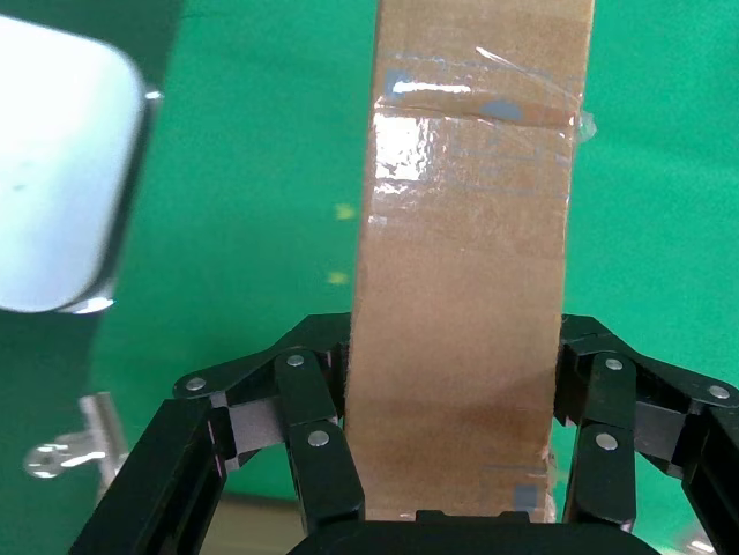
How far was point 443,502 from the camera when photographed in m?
0.12

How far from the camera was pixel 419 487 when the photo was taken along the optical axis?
0.12 m

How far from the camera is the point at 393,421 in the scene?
122 mm

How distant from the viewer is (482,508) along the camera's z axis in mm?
124

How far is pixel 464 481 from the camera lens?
0.12 m

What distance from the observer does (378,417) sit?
12.2 cm

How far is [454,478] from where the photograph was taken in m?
0.12

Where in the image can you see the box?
(467, 230)

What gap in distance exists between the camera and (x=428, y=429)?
0.402 ft
